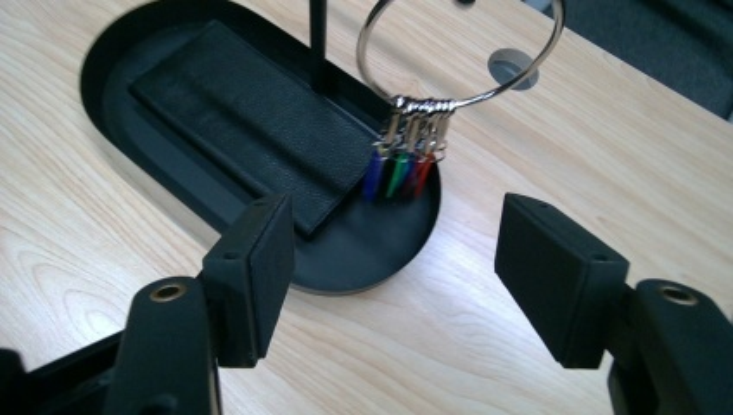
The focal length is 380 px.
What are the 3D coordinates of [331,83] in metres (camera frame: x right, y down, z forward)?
(-0.027, -0.101, 0.302)

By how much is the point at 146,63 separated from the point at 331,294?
24.8 centimetres

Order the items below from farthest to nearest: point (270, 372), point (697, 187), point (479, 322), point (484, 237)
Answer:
point (697, 187)
point (484, 237)
point (479, 322)
point (270, 372)

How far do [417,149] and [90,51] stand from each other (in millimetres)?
253

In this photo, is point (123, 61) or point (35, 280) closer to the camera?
point (35, 280)

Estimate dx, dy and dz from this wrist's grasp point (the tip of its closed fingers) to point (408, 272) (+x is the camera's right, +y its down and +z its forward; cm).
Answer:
(2.3, 3.9, 16.4)

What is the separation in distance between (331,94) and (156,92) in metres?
0.136

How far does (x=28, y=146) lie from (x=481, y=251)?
1.147ft

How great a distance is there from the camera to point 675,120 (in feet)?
1.133

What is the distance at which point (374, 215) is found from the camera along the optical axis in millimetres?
284

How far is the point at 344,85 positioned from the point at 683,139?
312mm

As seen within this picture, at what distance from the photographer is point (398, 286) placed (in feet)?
0.893

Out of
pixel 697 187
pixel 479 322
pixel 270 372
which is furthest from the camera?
pixel 697 187

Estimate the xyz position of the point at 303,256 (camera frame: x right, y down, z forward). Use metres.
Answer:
(-0.044, 0.035, 0.270)

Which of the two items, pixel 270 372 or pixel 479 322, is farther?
pixel 479 322

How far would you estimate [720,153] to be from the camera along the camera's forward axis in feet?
1.109

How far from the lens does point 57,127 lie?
0.285m

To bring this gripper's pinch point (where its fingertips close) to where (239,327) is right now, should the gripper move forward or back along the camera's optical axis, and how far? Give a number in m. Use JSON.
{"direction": "back", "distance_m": 0.038}

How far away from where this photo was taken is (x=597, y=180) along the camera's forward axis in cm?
31.9

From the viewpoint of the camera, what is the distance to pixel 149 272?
25.7cm

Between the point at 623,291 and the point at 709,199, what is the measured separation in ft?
1.154

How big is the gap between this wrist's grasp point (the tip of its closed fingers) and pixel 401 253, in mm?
167

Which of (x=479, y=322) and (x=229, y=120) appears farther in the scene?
(x=229, y=120)

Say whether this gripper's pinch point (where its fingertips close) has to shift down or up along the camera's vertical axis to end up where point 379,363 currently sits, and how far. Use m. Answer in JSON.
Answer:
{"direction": "down", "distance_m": 0.097}

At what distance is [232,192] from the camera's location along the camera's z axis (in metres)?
0.281

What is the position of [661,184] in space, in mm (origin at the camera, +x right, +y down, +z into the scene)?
(257, -21, 323)

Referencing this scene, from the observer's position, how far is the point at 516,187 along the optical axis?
310mm
